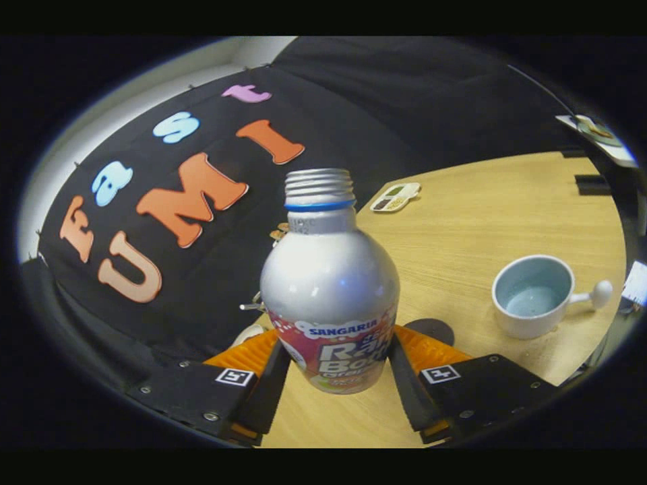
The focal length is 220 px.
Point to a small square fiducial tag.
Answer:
(234,376)

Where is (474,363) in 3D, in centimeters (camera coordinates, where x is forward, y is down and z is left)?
(6.3, 5.8, -6.4)

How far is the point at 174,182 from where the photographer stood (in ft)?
1.736

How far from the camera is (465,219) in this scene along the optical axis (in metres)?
0.298

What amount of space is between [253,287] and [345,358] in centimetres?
62.0

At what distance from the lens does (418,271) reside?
301mm

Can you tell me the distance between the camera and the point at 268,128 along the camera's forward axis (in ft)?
1.876

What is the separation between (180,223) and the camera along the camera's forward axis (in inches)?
21.86

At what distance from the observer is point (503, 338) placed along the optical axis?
0.450 ft

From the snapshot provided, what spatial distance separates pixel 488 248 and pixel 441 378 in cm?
24.3

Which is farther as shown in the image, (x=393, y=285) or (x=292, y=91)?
(x=292, y=91)

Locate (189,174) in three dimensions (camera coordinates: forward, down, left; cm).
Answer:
(53.8, -23.3, 39.7)

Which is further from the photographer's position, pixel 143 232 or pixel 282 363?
pixel 143 232

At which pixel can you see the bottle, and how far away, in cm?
(329, 283), 7.9 cm

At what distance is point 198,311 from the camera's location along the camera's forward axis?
2.003ft

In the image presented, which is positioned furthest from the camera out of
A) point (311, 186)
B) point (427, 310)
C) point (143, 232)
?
point (143, 232)

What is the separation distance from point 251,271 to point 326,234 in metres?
0.613

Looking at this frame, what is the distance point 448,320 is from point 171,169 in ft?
2.515

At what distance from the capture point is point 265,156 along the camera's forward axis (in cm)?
59.1
